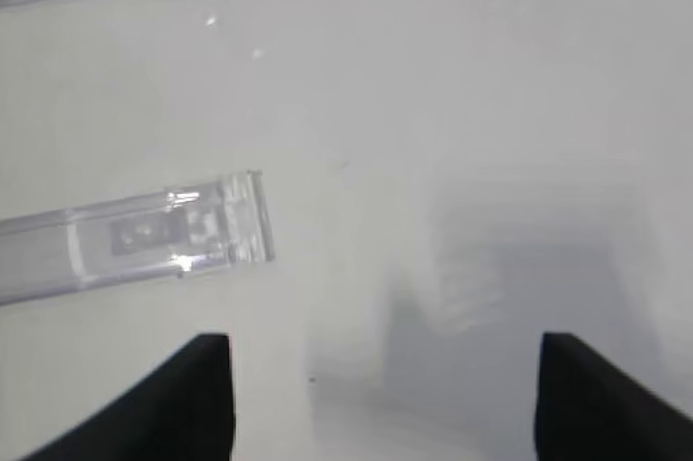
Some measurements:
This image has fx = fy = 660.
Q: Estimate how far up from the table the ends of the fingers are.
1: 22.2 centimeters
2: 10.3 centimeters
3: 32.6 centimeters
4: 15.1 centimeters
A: 4
